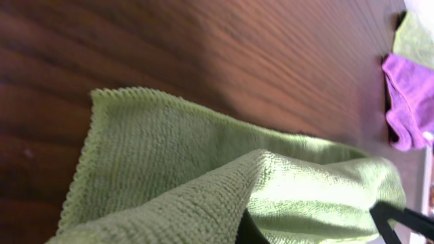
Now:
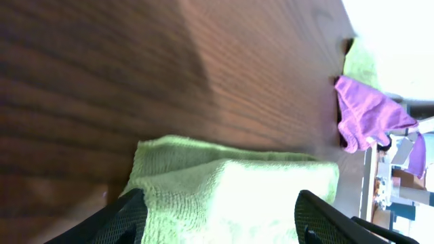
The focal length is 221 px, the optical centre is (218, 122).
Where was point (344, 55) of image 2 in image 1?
[394, 31]
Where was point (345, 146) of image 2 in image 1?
[395, 141]
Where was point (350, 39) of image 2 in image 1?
[402, 13]
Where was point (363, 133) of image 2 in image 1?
[420, 127]
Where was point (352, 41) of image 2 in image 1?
[405, 15]
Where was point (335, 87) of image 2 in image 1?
[382, 67]
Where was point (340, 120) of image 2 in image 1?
[388, 108]
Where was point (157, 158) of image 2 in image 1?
[123, 112]
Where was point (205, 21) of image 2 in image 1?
out of view
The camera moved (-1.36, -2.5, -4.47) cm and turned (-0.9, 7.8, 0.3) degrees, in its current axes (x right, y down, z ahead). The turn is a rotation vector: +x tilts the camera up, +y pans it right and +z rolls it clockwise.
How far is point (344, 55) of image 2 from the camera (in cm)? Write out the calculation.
Match in image 1: (394, 31)
Lens distortion: small
With the camera's turn undone = (394, 31) rotated by (0.9, -7.8, -0.3) degrees = (350, 35)
Shift in y = 35 − 55 = -20 px
Pixels from centre = 35 − 122 = -87 px
Depth = (focal length × move down − pixels from centre × move ahead) / shift = (221 × (-2.5) − (-87) × (-4.47)) / (-20) = (-552.5 − 388.89) / (-20) = -941.39 / (-20) = 47.1 cm
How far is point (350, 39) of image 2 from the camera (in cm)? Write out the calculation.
Match in image 1: (402, 13)
Lens distortion: small
With the camera's turn undone = (402, 13) rotated by (0.9, -7.8, -0.3) degrees = (357, 18)
Shift in y = 18 − 39 = -21 px
Pixels from centre = 18 − 122 = -104 px
Depth = (focal length × move down − pixels from centre × move ahead) / shift = (221 × (-2.5) − (-104) × (-4.47)) / (-21) = (-552.5 − 464.88) / (-21) = -1017.38 / (-21) = 48.4 cm
